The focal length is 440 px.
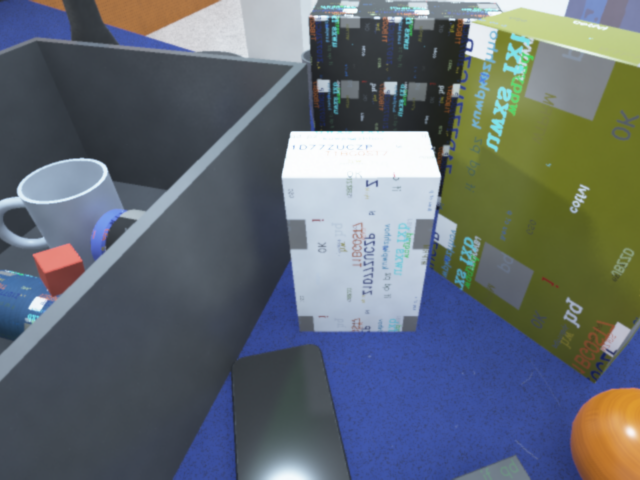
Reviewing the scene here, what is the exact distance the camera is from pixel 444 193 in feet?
1.230

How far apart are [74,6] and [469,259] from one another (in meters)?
0.465

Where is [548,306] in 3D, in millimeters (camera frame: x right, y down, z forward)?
(179, 52, 335)

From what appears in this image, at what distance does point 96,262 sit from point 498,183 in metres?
0.269

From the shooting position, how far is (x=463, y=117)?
12.78 inches

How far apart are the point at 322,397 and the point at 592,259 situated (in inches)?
8.41

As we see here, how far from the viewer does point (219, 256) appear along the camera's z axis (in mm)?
307

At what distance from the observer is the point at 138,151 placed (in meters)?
0.527

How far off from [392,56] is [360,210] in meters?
0.188

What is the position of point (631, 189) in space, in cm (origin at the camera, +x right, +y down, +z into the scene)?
(18.3, -3.0, 24.9)

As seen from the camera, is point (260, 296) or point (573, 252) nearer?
point (573, 252)

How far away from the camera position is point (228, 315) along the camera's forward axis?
337 millimetres

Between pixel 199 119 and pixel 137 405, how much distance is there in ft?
1.022

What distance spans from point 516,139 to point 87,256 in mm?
393

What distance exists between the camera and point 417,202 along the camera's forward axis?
0.288 meters

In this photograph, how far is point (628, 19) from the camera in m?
1.537

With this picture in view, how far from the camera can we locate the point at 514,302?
0.363m

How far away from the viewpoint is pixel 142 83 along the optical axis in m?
0.463

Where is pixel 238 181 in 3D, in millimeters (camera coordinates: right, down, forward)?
(-57, -41, 314)
